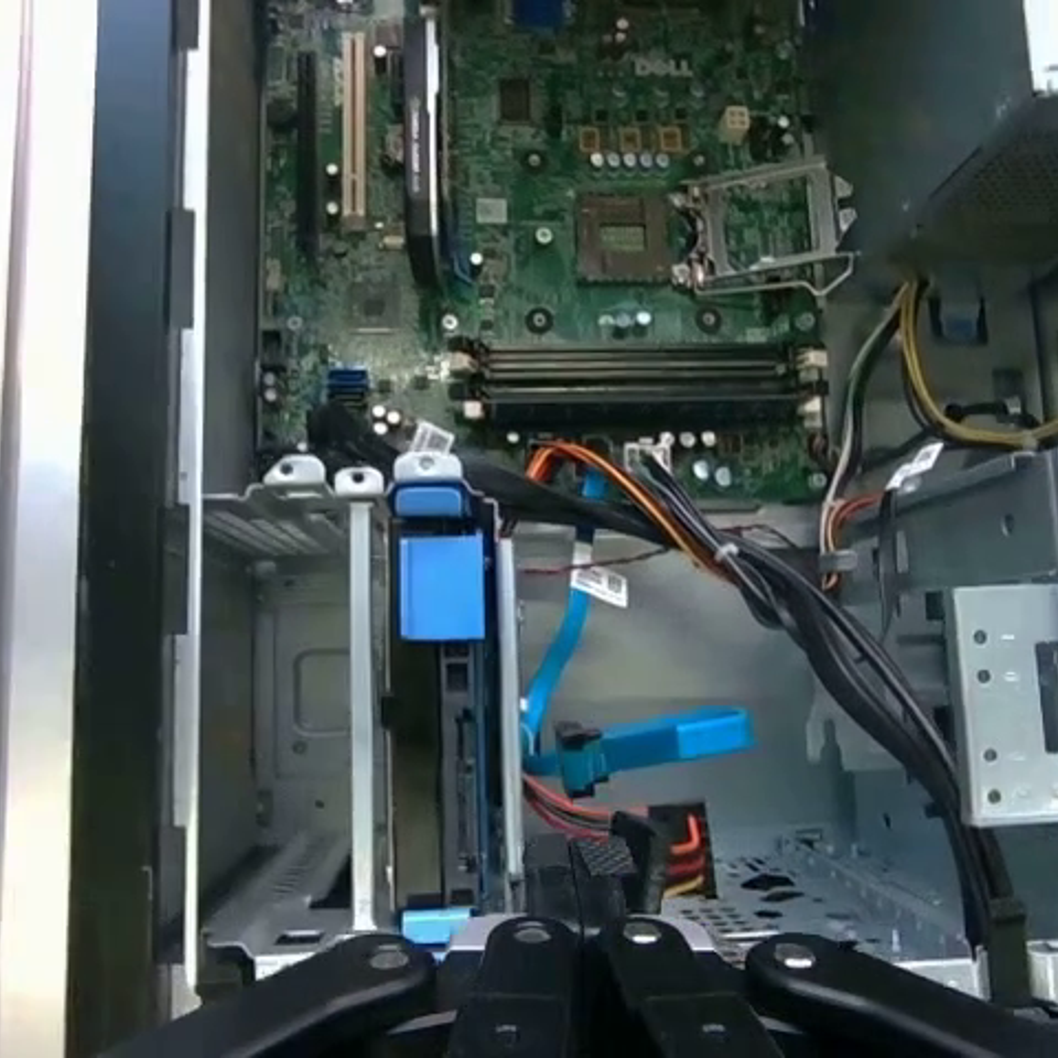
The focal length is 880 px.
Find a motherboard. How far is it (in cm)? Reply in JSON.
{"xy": [552, 214], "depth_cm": 38.6}
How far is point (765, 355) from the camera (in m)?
0.377
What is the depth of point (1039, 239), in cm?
34.3
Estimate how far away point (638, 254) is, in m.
0.384
